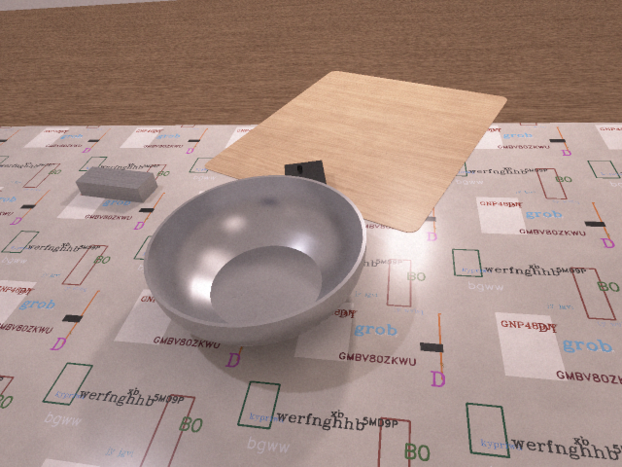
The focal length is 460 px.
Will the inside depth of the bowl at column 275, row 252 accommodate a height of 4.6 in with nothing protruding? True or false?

False.

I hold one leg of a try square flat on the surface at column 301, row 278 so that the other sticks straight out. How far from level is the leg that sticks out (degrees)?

90

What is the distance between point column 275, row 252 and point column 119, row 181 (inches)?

9.0

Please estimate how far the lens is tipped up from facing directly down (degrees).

49

